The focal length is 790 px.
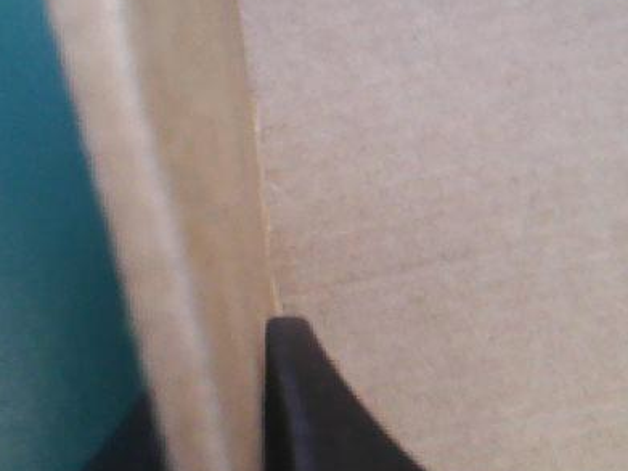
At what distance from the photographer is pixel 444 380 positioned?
0.588 feet

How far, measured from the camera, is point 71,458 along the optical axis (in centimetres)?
18.0

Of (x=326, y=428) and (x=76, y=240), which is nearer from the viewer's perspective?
(x=326, y=428)

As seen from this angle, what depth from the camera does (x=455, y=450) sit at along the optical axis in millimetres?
182

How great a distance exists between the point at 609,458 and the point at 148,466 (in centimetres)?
13.4

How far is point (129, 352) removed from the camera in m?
0.176

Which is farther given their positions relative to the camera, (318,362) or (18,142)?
(18,142)

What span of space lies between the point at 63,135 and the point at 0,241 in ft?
0.090

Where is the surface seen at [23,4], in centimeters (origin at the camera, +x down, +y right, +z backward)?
(-4.9, -6.2, -16.2)

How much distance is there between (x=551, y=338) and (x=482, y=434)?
0.084 ft

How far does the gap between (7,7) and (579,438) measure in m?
0.154

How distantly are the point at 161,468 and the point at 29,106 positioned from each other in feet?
0.363

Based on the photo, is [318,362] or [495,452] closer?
[318,362]

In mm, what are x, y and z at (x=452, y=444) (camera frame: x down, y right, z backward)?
(45, 29, -181)

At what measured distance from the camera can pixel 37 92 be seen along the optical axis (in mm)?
165

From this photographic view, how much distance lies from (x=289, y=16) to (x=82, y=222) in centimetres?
6.3

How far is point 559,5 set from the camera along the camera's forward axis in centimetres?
16.9

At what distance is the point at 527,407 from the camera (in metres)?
0.181

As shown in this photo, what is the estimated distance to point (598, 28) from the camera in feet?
0.558

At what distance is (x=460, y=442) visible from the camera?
18.1 cm

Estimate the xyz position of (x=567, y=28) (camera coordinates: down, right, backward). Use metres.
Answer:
(-0.044, 0.053, -0.170)
